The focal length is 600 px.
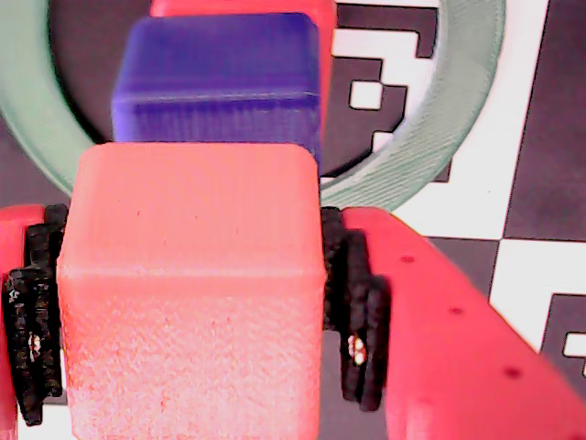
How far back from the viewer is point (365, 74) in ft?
0.69

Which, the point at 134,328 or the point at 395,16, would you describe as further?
the point at 395,16

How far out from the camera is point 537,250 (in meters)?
0.23

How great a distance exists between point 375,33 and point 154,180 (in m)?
0.12

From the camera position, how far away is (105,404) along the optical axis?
0.333ft

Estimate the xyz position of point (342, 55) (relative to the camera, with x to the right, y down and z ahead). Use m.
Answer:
(0.010, -0.055, 0.208)

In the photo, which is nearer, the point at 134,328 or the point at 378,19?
the point at 134,328

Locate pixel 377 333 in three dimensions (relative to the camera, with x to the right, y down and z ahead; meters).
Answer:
(0.010, 0.020, 0.100)

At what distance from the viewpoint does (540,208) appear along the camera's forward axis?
224mm

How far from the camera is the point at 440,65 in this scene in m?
0.21

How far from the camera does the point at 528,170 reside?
0.22m

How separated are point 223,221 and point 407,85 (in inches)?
5.04

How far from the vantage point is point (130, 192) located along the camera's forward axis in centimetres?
10.4

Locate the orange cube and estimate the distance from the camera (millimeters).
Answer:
(188,294), 96 millimeters

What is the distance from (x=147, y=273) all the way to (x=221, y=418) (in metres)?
0.03

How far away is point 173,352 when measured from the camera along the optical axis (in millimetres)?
99

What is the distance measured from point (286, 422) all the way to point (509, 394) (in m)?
0.04

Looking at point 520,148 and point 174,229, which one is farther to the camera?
point 520,148
